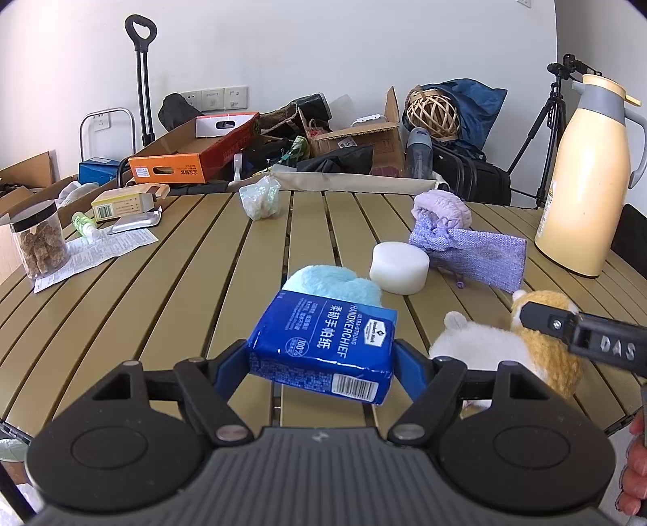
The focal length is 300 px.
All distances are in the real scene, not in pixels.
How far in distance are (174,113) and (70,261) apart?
74.8cm

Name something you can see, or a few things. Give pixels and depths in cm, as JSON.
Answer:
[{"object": "slatted table", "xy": [162, 291], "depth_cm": 28.5}, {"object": "blue tissue pack", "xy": [324, 348], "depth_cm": 13.6}]

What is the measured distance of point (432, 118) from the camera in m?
0.878

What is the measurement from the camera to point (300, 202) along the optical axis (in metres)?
0.524

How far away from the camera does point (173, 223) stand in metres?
0.442

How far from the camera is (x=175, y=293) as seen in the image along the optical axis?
0.286 m

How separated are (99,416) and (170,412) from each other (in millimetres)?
134

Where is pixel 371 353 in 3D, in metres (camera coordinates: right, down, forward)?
(0.022, 0.038, 0.134)

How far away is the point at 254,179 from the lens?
23.83 inches

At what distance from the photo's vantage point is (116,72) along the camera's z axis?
2.602 feet

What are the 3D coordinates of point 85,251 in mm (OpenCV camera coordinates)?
(-361, -29, 357)

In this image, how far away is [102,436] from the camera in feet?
0.154

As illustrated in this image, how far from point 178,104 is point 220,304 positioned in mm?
931

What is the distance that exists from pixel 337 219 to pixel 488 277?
239 mm

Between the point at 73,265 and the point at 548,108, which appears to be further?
the point at 548,108

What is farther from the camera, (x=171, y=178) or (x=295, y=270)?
(x=171, y=178)

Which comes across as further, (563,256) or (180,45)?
(180,45)

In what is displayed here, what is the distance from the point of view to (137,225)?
1.386 ft
